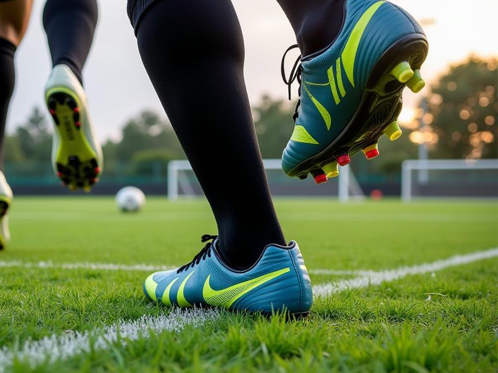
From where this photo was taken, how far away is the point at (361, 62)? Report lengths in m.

1.31 metres

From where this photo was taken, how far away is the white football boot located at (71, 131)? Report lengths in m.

1.82 metres

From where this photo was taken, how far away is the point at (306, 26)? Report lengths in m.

1.36 metres

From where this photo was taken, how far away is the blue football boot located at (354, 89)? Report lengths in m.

1.33 metres

